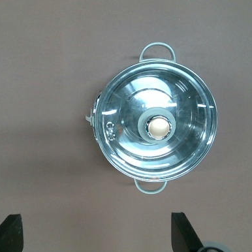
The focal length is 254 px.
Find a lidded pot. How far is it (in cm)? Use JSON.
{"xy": [155, 128], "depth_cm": 44.4}
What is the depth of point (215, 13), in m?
0.58
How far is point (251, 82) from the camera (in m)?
0.60
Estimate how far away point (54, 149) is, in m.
0.65
